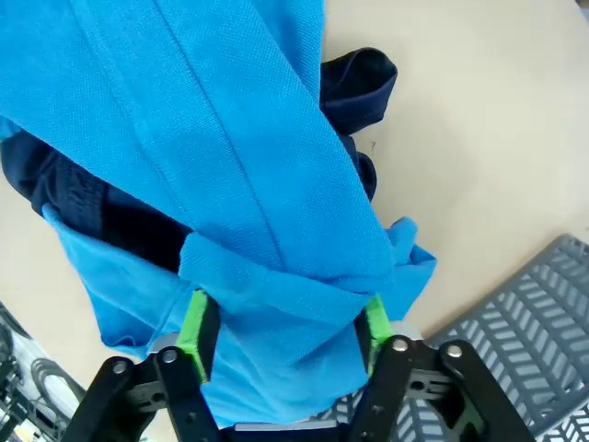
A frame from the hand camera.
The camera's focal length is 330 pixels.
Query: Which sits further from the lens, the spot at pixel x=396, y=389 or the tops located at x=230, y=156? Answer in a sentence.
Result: Between the tops located at x=230, y=156 and the spot at pixel x=396, y=389, the object deeper in the scene is the tops located at x=230, y=156.
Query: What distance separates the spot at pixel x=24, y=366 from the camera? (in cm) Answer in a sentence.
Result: The depth at the spot at pixel x=24, y=366 is 51 centimeters.
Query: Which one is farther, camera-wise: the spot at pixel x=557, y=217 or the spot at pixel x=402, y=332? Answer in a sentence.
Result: Between the spot at pixel x=557, y=217 and the spot at pixel x=402, y=332, the one lying at greater depth is the spot at pixel x=557, y=217.
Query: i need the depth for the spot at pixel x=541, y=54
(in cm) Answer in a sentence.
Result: From the lens, the spot at pixel x=541, y=54 is about 16 centimeters away.
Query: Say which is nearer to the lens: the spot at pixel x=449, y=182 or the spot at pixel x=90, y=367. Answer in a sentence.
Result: Of the spot at pixel x=449, y=182 and the spot at pixel x=90, y=367, the camera is closer to the spot at pixel x=449, y=182.
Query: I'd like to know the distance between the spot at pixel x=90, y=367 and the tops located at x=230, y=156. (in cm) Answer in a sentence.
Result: The distance from the spot at pixel x=90, y=367 to the tops located at x=230, y=156 is 31 centimeters.
